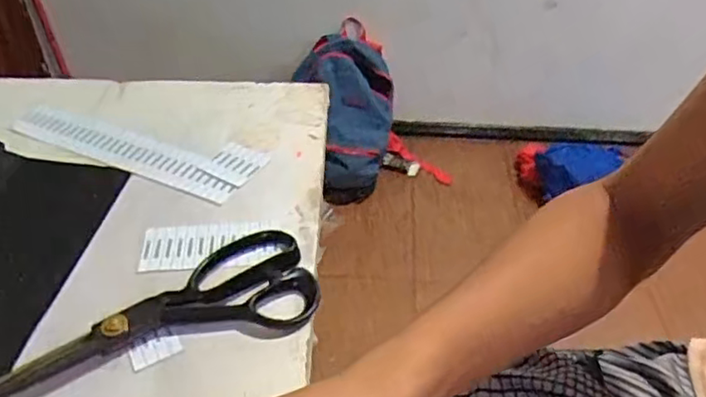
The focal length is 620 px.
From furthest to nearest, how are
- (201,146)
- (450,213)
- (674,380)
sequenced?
(450,213) > (201,146) > (674,380)

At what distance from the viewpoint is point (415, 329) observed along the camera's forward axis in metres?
0.30

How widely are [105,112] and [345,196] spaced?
45.93 inches

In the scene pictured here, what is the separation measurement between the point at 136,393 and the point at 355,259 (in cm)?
117.8

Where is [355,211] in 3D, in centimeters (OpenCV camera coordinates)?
(0.6, 3.5, 164.0)

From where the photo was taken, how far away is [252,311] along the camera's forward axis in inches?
16.20

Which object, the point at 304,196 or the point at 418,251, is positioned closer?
the point at 304,196

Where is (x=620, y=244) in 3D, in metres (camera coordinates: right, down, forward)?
(0.156, 0.026, 0.362)

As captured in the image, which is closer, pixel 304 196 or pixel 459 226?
pixel 304 196

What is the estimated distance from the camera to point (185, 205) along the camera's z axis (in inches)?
19.24

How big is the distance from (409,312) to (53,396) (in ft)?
4.05

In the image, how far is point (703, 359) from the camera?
0.45 meters

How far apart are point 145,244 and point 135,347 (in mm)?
91

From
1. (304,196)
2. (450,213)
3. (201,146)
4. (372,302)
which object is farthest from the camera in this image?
(450,213)

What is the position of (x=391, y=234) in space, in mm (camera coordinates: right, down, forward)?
(99, 92, 1612)

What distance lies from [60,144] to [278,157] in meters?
0.20

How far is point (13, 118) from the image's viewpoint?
0.57m

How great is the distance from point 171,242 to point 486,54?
1472 mm

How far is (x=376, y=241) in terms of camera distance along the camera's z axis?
1.59 meters

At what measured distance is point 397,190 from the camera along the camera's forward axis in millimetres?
1721

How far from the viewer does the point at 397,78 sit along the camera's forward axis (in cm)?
166.8

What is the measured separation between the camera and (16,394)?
36.4 cm

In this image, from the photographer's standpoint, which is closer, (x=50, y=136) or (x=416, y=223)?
(x=50, y=136)
